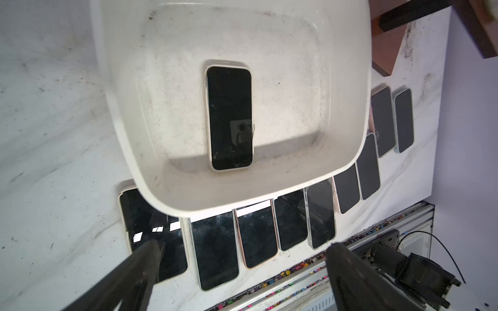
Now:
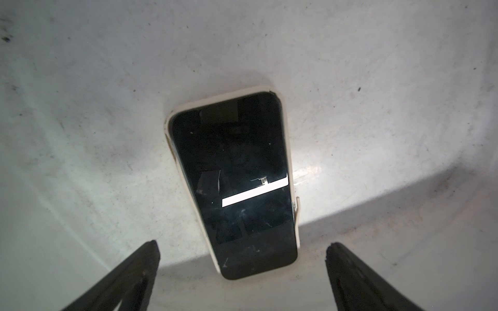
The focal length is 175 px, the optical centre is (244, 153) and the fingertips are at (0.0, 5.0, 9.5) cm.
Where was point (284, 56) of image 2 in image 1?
[253, 60]
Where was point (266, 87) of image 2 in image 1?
[247, 68]
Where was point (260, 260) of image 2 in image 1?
[233, 158]
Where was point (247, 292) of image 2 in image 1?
[224, 178]
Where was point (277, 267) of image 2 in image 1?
[242, 166]
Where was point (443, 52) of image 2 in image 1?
[306, 78]
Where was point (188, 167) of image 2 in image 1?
[210, 92]
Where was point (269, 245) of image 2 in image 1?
[239, 148]
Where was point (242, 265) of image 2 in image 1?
[224, 159]
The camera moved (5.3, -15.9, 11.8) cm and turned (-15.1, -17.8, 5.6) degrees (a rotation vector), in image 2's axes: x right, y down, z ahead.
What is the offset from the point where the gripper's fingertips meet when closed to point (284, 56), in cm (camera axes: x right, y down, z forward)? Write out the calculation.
Same point in image 1: (253, 60)
Lens distortion: small, but non-square pixels can throw off triangulation
Depth ≈ 10.9 cm
Right of the camera ≈ 2.5 cm
Down from the camera ≈ -5.7 cm
From the fingertips = (right, down, depth) − fingertips = (2.5, -5.7, 10.9) − (0.0, 5.0, 9.5) = (2.5, -10.7, 1.4) cm
Between the fingers? no
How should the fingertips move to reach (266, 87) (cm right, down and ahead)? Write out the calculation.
Same point in image 1: (247, 68)
Lens distortion: small, but non-square pixels can throw off triangulation
Depth ≈ 11.5 cm
Right of the camera ≈ 1.4 cm
Down from the camera ≈ -4.0 cm
From the fingertips = (right, down, depth) − fingertips = (1.4, -4.0, 11.5) − (0.0, 5.0, 9.5) = (1.4, -9.0, 2.0) cm
Between the fingers? no
